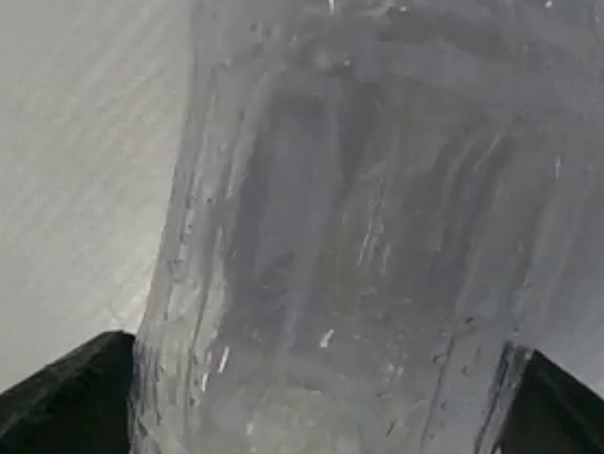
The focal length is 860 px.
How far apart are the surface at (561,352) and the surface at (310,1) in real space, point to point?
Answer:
It's about 80 millimetres.
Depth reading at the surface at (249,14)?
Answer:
Roughly 137 millimetres.
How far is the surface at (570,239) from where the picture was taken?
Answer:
About 149 millimetres from the camera.
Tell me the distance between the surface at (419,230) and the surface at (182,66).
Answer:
Best guess: 53 millimetres.
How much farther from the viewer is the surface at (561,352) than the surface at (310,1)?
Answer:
The surface at (561,352) sits 27 millimetres further back.
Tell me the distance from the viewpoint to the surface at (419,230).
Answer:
Around 139 millimetres.
